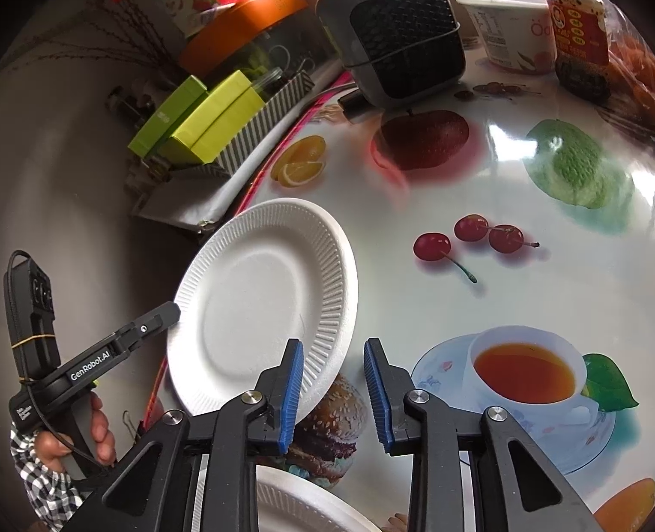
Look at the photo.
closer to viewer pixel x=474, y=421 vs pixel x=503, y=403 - pixel x=474, y=421
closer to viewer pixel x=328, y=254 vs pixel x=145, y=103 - pixel x=328, y=254
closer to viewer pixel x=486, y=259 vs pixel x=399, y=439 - pixel x=399, y=439
